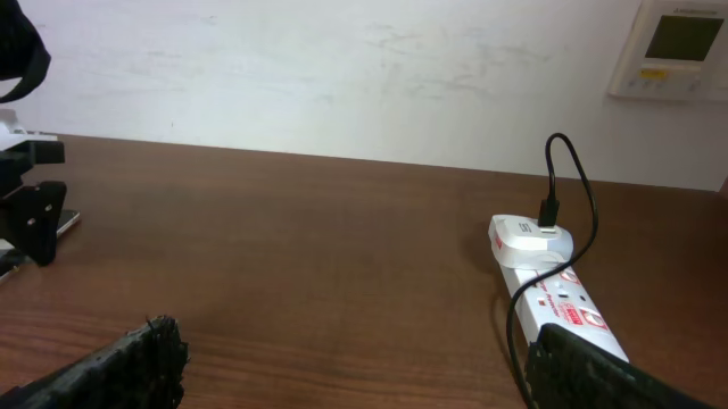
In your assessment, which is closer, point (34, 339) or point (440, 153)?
point (34, 339)

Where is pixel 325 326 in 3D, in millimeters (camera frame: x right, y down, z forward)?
(-29, 104, 311)

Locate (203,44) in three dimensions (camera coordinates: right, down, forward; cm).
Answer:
(-23.8, -23.9, 55.3)

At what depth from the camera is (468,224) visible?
1.530 ft

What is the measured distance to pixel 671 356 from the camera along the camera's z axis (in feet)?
1.005

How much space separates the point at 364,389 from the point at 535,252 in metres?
0.195

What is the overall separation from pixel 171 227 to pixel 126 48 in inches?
13.18

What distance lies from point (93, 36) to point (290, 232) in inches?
17.90

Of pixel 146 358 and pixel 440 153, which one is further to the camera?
pixel 440 153

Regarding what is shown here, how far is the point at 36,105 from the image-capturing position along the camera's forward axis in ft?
2.031

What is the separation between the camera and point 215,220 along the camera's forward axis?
17.23 inches

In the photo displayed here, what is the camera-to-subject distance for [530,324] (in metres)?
0.300

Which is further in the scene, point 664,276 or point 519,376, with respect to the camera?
point 664,276

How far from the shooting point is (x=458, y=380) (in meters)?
0.275

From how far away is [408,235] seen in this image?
43.7 cm

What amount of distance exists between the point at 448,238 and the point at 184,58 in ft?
1.560

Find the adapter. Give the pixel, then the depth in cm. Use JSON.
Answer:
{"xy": [526, 232], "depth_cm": 34.7}

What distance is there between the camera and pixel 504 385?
0.273 m
